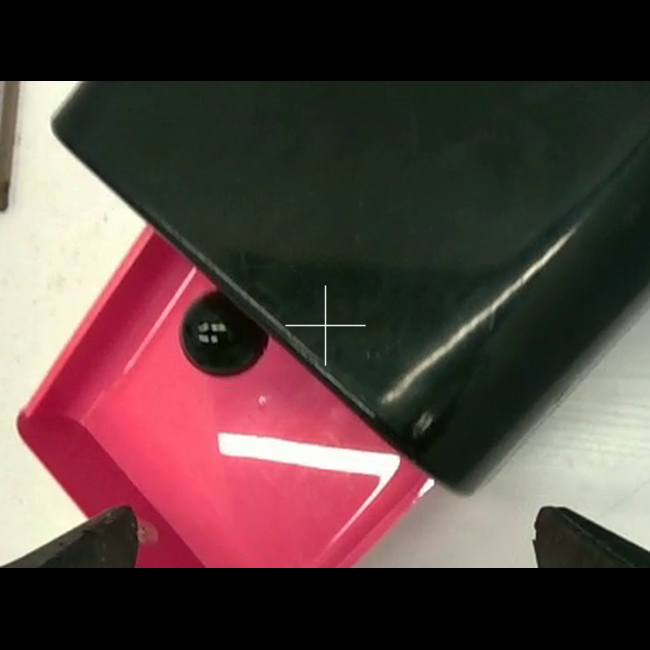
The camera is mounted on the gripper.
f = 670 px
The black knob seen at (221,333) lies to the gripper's left.
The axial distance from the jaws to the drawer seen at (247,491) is 11 cm.
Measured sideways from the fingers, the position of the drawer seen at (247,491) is 4 cm left.
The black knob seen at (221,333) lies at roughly 23 cm from the camera.
